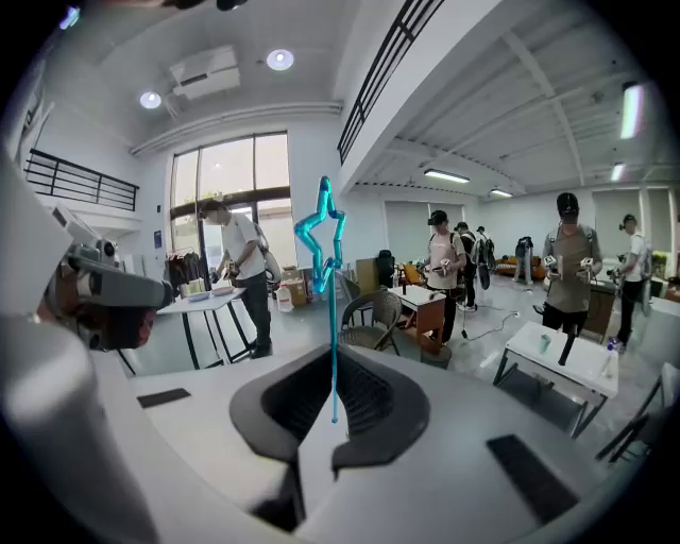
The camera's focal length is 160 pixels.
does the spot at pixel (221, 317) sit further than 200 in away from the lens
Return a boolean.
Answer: false
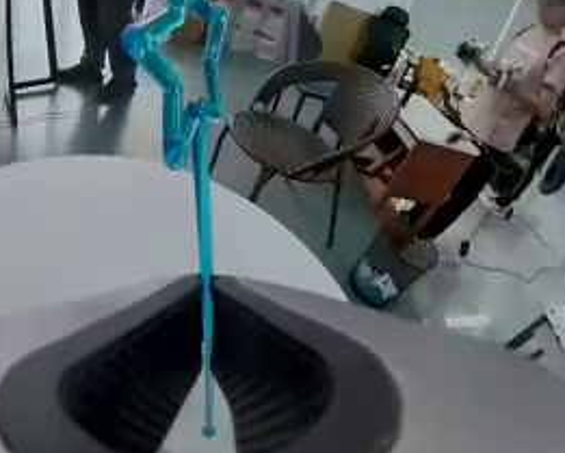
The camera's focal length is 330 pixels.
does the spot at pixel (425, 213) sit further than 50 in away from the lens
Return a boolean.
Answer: true
